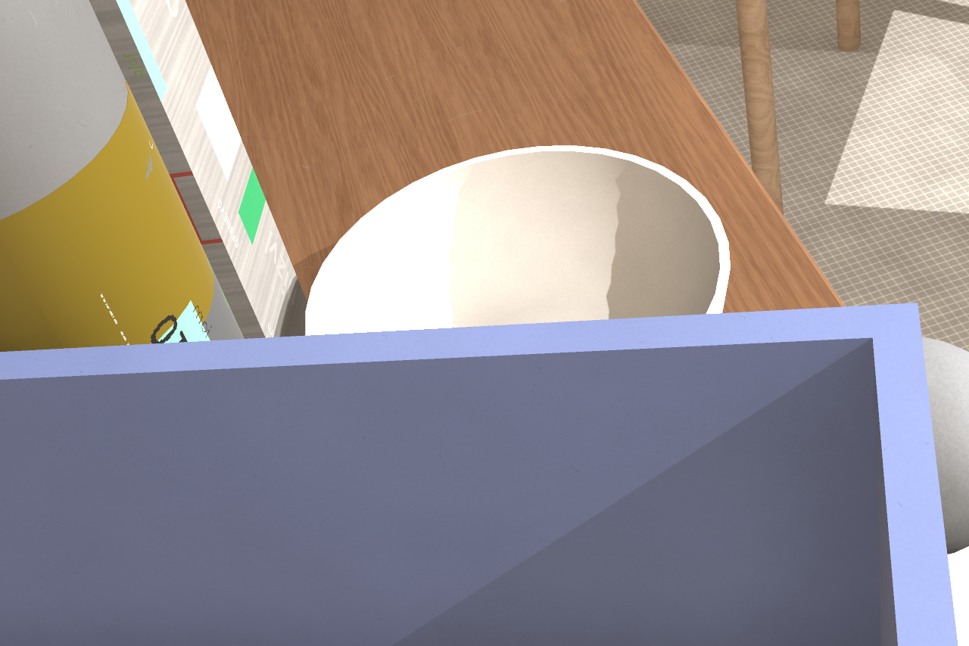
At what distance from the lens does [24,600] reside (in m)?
0.37

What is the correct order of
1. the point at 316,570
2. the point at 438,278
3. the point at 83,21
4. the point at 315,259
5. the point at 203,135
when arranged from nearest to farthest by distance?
the point at 83,21
the point at 316,570
the point at 203,135
the point at 438,278
the point at 315,259

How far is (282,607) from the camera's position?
14.09 inches

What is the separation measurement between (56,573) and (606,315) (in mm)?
189

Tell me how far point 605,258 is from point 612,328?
0.18 meters

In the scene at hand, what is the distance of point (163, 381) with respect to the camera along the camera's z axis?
0.987 feet

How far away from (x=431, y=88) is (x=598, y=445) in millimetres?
317

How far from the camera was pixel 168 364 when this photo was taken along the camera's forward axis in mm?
300

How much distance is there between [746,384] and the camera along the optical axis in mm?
276

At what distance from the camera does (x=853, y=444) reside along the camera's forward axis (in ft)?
0.93

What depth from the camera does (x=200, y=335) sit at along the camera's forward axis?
1.162 feet

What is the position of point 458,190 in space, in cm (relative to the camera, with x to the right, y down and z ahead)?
(-0.9, -4.5, 46.9)

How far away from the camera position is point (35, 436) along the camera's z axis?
32.1cm

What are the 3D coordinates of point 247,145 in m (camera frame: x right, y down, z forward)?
(-0.099, -0.074, 0.581)

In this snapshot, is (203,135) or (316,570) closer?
(316,570)

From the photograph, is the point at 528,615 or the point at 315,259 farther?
the point at 315,259

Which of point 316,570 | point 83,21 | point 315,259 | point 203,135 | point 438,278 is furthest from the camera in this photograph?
point 315,259

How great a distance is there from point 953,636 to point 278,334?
0.27m

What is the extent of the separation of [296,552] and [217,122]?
5.32 inches

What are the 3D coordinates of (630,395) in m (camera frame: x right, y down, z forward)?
(0.030, 0.015, 0.284)

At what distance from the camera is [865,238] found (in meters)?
1.47

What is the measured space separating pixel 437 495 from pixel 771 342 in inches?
3.52
